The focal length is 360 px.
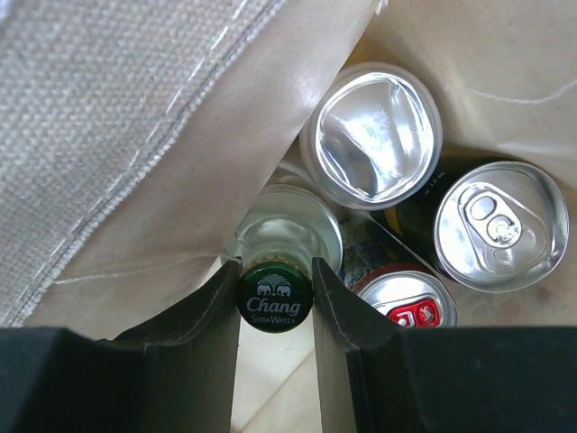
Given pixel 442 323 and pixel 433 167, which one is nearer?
pixel 433 167

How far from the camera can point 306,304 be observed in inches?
4.93

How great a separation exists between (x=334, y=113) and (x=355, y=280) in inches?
3.16

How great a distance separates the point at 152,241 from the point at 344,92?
0.089 m

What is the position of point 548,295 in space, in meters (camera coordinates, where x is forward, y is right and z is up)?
(0.145, 0.107, -0.032)

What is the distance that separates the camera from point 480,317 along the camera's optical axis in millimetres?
178

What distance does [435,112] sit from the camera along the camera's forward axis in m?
0.132

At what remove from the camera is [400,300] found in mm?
160

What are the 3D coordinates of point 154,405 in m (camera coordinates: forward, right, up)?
(0.060, -0.023, -0.032)

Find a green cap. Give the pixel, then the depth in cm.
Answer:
[275,296], 12.3 cm

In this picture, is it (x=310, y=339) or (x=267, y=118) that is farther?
(x=310, y=339)

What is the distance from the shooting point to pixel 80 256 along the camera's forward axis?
0.063 meters

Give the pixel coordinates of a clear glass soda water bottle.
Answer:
(287, 236)

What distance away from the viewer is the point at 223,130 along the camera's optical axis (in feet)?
0.214

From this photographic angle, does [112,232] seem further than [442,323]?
No

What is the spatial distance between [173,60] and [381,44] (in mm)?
108

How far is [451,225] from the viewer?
141 mm

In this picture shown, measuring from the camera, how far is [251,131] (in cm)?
7.5

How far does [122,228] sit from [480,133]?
123mm
